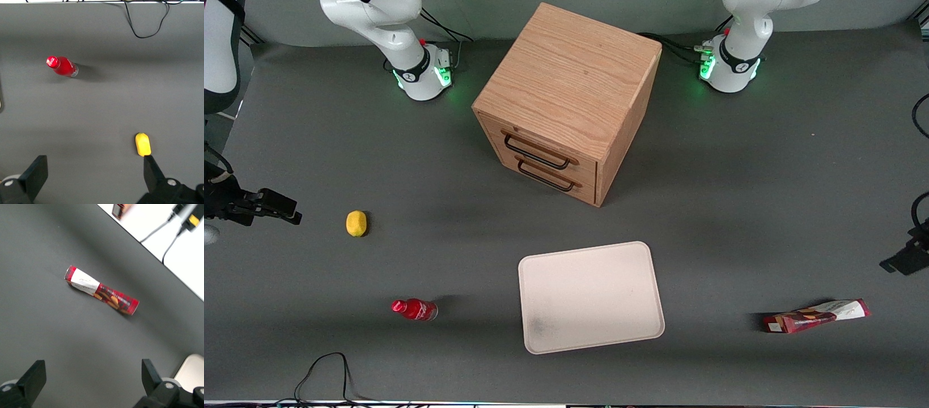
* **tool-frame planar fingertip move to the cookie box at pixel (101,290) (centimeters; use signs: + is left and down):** [-0.5, -5.2]
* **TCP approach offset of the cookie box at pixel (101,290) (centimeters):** 29.0
